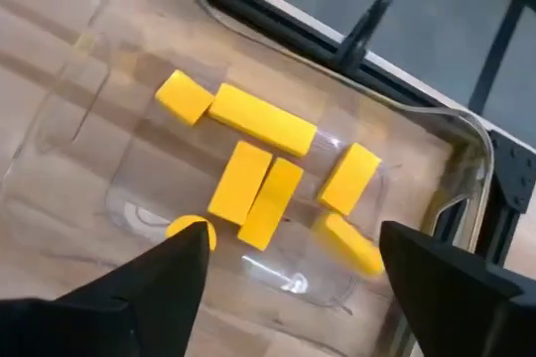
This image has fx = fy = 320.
- If the small yellow block at (186,98) slid steadily rightward across the picture while the yellow bar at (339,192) stayed put, would their side-to-side gap shrink at first?
- Yes
- From the camera's view, which side of the small yellow block at (186,98) should you push, left or right, to slide it away from the yellow bar?
- Right
- In top-left-origin pixel coordinates, would checking whether the y of the yellow bar exceeds the y of the small yellow block at (186,98) return true?
- Yes
